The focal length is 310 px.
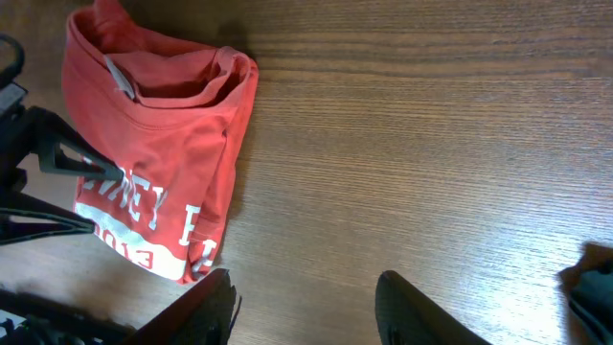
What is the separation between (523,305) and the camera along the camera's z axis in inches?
9.15

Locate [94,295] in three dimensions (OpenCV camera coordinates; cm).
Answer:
(-28.5, 16.9, 41.9)

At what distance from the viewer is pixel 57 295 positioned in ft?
1.476

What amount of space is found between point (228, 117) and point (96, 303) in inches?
14.27

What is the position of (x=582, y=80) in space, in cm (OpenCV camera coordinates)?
(17.0, -5.5, 18.8)

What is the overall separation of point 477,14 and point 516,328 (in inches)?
9.13

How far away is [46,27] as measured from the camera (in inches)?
12.88

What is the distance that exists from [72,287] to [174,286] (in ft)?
0.634

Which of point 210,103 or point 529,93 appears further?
point 210,103

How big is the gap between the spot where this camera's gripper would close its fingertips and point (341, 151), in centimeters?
16.7

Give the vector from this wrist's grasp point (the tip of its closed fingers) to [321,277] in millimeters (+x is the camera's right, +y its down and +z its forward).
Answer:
(16, 63, 193)

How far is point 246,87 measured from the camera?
242mm

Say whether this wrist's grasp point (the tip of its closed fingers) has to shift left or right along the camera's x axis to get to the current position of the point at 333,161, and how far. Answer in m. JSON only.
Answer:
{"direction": "right", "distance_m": 0.025}

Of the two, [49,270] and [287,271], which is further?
[49,270]

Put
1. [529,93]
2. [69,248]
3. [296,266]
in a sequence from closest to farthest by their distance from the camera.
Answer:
[529,93]
[296,266]
[69,248]

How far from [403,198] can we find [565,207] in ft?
0.344

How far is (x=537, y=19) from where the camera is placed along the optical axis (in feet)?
0.616

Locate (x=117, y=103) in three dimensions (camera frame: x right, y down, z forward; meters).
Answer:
(-0.156, -0.057, 0.258)

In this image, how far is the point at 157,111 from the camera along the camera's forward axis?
24.5 cm

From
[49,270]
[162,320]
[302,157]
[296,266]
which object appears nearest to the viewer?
[162,320]

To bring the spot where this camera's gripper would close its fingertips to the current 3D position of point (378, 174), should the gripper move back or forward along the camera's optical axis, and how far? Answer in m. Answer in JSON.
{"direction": "forward", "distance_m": 0.150}

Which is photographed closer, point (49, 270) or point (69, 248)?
point (69, 248)

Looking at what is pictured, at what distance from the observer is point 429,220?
0.789ft

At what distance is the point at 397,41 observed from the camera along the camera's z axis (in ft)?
0.712

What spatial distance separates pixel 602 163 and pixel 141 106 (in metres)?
0.327

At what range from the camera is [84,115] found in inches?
10.92

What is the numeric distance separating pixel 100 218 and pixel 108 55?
159 mm
